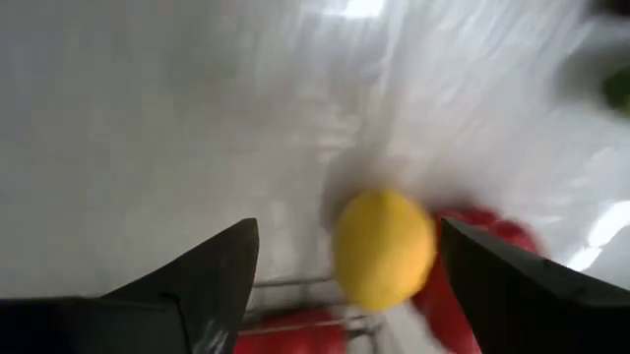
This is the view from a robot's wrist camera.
The three-part move needed to put the fingertips on the yellow lemon located at (383,250) is 2.2 cm to the right, 3.1 cm down and 3.6 cm forward.
